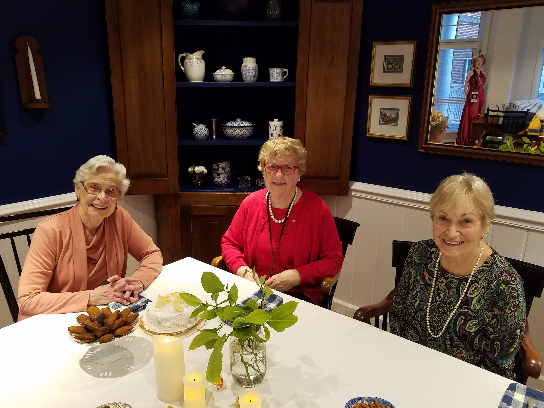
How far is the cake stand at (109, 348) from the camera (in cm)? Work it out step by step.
Endpoints: (68, 336), (138, 327)
Physical size ≈ 20.0 cm
Size in pixels = √((138 - 68)² + (336 - 327)²) = 71 px
Focal length ≈ 410 px
Distance from the camera = focal length × physical size / size in pixels = 410 × 20.0 / 71 = 115.5 cm
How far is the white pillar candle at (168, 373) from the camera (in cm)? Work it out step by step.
Endpoints: (166, 335), (172, 402)
Physical size ≈ 16.7 cm
Size in pixels = √((172 - 166)² + (402 - 335)²) = 67 px
Distance from the camera = focal length × physical size / size in pixels = 410 × 16.7 / 67 = 102.2 cm
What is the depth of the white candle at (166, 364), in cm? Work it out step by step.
Endpoints: (166, 335), (172, 402)
Physical size ≈ 16.7 cm
Size in pixels = √((172 - 166)² + (402 - 335)²) = 67 px
Distance from the camera = focal length × physical size / size in pixels = 410 × 16.7 / 67 = 102.2 cm
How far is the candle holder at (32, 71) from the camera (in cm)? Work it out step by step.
Endpoints: (24, 35), (36, 108)
Physical size ≈ 33.0 cm
Size in pixels = √((36 - 24)² + (108 - 35)²) = 74 px
Distance from the camera = focal length × physical size / size in pixels = 410 × 33.0 / 74 = 182.8 cm
